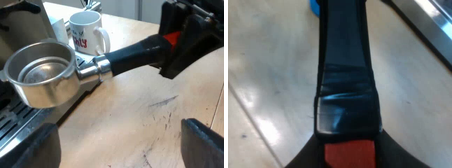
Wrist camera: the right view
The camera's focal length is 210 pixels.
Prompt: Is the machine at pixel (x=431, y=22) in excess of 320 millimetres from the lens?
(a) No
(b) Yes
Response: a

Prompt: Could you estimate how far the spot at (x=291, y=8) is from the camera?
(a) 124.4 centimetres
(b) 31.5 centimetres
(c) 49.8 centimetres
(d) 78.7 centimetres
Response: b

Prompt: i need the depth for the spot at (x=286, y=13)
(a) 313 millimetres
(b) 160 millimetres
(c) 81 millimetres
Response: a

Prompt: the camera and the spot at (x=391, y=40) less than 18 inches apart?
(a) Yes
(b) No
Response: a

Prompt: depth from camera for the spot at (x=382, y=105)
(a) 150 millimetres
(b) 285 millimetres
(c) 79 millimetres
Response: b

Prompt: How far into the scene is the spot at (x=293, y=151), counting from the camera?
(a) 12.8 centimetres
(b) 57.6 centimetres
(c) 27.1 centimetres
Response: c

